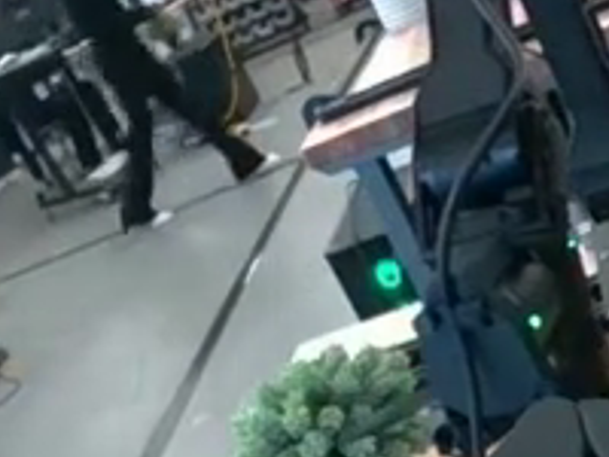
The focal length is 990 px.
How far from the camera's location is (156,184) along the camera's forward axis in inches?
207.15

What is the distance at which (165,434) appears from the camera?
9.072 feet

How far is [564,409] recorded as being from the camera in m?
0.099

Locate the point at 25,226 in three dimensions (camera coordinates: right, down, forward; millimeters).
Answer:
(-1339, 2, 5243)

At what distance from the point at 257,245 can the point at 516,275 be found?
3.267 metres

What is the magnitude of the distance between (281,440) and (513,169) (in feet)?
0.799

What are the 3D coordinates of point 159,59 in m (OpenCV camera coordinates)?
(-0.646, -0.786, 4.888)

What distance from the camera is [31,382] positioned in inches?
141.58

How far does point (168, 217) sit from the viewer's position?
4.660 meters

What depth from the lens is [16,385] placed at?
3.646m

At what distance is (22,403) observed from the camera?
11.377 feet

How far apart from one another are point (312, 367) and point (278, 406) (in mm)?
36

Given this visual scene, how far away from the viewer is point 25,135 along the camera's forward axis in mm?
5142

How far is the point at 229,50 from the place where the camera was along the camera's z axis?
5181 millimetres

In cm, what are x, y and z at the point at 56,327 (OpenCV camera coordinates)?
(-92.1, 38.5, 401.0)
